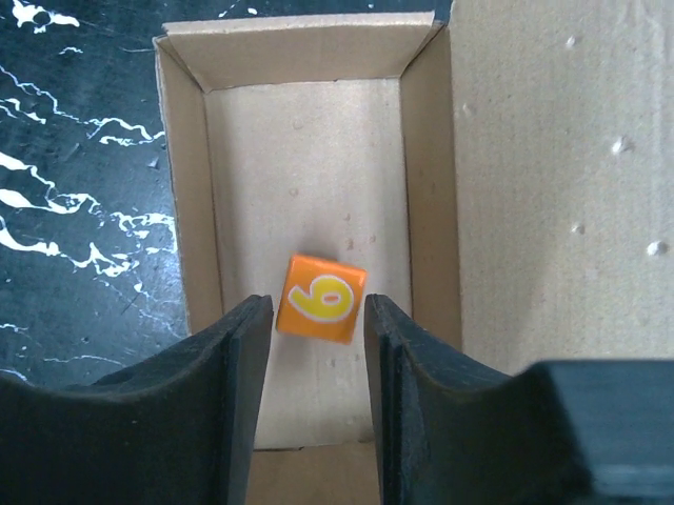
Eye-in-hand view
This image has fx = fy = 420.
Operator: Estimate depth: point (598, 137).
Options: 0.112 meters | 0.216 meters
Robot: 0.112 meters
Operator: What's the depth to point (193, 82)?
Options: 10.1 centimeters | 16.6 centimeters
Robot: 16.6 centimeters
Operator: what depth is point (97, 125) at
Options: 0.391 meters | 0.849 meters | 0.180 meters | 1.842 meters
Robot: 0.180 meters
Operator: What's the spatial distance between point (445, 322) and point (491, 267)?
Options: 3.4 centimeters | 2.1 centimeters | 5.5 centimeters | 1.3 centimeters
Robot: 3.4 centimeters
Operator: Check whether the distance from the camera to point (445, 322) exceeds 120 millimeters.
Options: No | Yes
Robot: Yes
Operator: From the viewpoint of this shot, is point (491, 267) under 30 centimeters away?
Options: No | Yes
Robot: Yes
